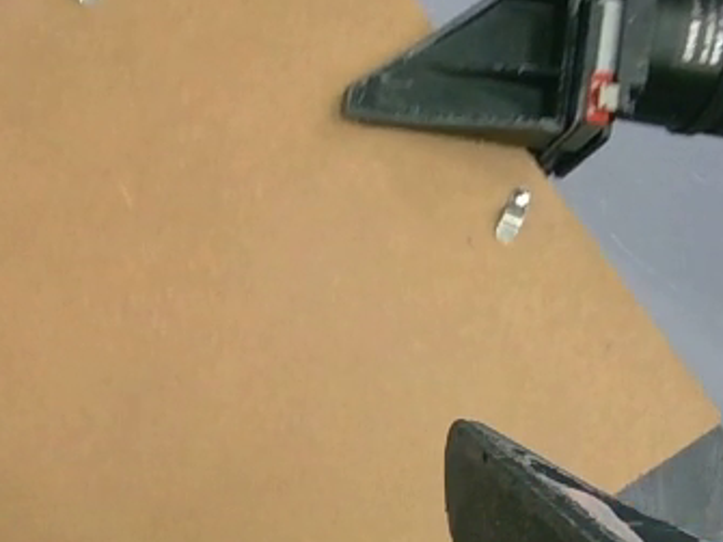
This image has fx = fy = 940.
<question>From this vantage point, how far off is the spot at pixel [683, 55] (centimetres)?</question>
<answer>37.4 centimetres</answer>
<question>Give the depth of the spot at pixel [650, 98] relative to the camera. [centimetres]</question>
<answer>38.2 centimetres</answer>
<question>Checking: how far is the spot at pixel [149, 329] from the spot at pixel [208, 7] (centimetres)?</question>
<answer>13.2 centimetres</answer>
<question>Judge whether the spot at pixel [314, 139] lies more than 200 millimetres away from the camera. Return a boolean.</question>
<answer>True</answer>
